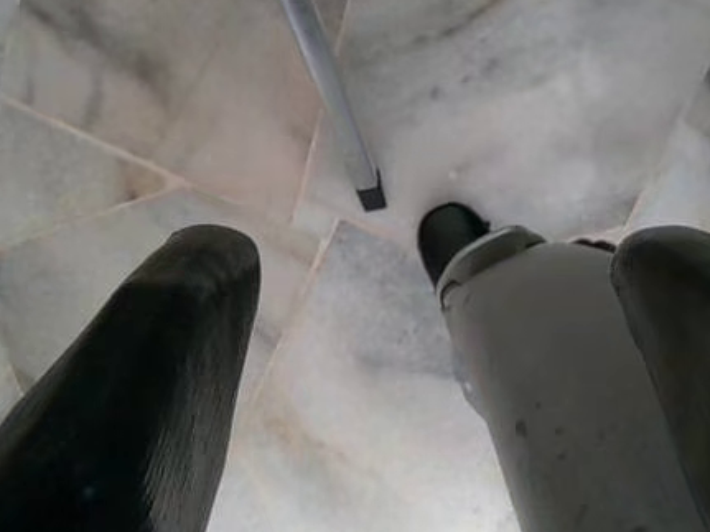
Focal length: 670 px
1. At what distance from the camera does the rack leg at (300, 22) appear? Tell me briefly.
40.4 cm from the camera.
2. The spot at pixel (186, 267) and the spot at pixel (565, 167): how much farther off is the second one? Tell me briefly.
52.1 cm more distance.
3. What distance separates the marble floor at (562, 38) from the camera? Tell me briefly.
Looks like 58.9 cm.
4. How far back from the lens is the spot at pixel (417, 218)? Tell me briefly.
Around 62.7 cm.
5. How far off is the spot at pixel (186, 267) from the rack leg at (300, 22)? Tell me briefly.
I'd say 35.2 cm.
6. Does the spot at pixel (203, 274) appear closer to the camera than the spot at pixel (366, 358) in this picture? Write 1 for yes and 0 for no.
1
